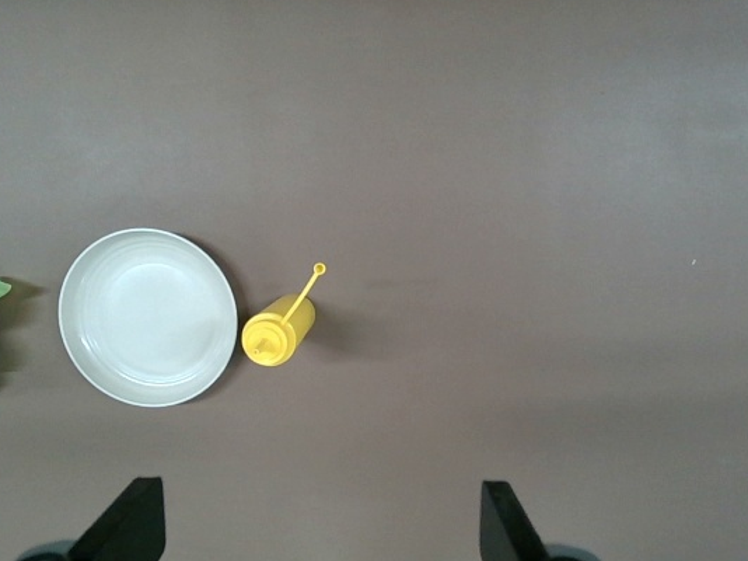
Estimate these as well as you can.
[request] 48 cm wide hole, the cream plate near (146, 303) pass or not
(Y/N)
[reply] Y.
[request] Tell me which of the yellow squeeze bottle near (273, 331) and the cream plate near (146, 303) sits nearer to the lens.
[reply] The yellow squeeze bottle.
